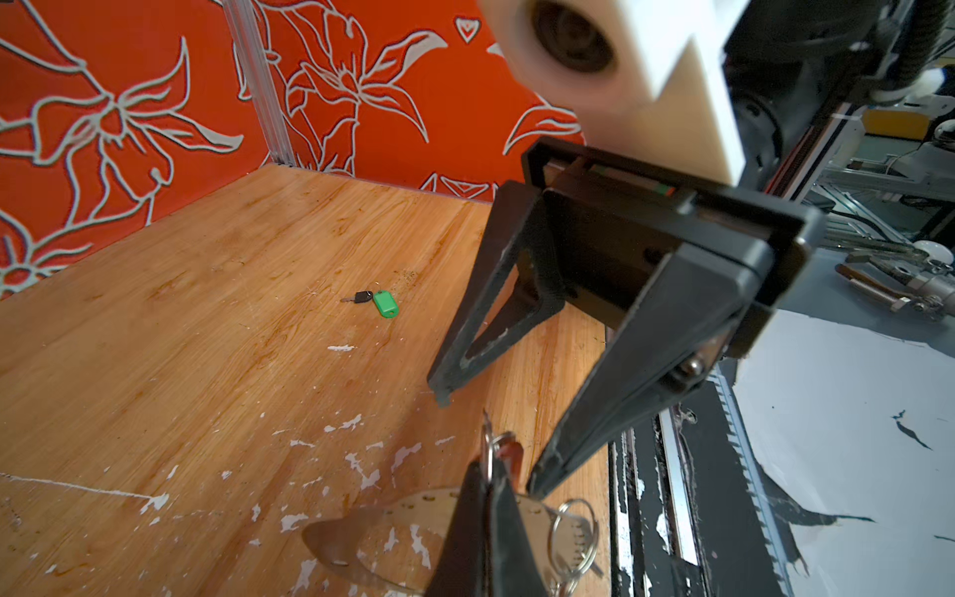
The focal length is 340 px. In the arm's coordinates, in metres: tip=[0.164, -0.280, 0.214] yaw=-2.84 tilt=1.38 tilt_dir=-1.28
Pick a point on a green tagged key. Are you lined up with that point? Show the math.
Green tagged key: at (384, 303)
Going straight down, the gripper lands: below the image
Error right in the image ~ -0.119 m
Error up in the image ~ 0.286 m
Image right, in the arm's axes = (cos(yaw), sin(yaw)) = (cos(-2.84), sin(-2.84)) = (-0.955, -0.297)
Image up, in the arm's axes = (-sin(yaw), cos(yaw)) = (0.297, -0.955)
Move = error right * image right + error up * image up = -0.119 * (-0.955, -0.297) + 0.286 * (0.297, -0.955) = (0.199, -0.238) m
Target = tip + move = (0.164, -0.280) + (0.199, -0.238) = (0.363, -0.518) m
Distance to move = sqrt(0.199**2 + (-0.238)**2) = 0.310 m
Lined up (within 0.02 m)? 0.310 >= 0.02, so no
